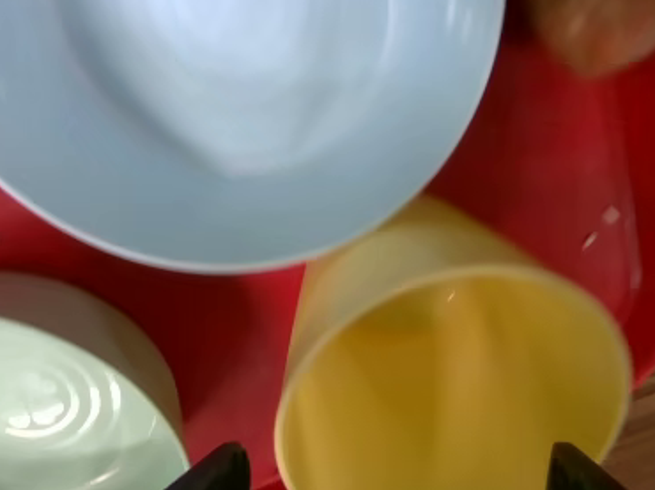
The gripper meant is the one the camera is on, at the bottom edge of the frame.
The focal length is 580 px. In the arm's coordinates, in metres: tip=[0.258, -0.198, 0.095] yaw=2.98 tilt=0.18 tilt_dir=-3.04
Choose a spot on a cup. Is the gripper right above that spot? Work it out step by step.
Cup: at (459, 358)
Where the gripper would land: (345, 248)
Offset right in the image: about 0.030 m
Offset up in the image: about -0.021 m
Image right, in the arm's axes = (cos(yaw), sin(yaw)) = (cos(2.98), sin(2.98)) = (-0.987, 0.161)
Image up, in the arm's axes = (-sin(yaw), cos(yaw)) = (-0.161, -0.987)
Move = offset right * image right + offset up * image up = 0.030 * (-0.987, 0.161) + (-0.021) * (-0.161, -0.987) = (-0.026, 0.026) m
Goal = tip + move = (0.258, -0.198) + (-0.026, 0.026) = (0.232, -0.172) m
Length of the move = sqrt((-0.026)^2 + 0.026^2) = 0.037 m
Lined up (within 0.02 m)? 0.037 >= 0.02, so no
